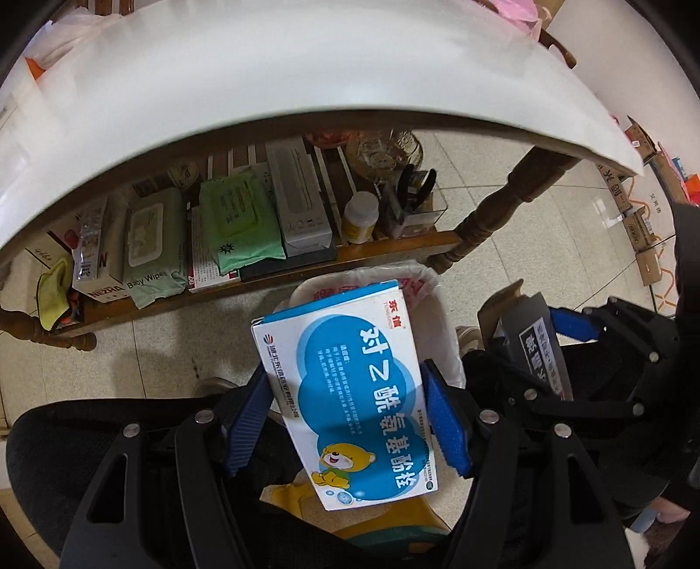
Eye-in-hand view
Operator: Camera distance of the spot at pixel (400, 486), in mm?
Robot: 105 millimetres.
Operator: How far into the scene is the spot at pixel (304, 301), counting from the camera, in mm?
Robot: 362 millimetres.
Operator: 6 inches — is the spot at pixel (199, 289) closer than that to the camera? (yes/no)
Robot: No.
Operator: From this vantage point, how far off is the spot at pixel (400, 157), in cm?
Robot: 46.9 centimetres.
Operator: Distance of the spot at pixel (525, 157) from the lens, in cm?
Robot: 27.2 centimetres.
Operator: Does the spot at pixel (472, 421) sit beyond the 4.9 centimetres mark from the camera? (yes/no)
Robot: Yes.
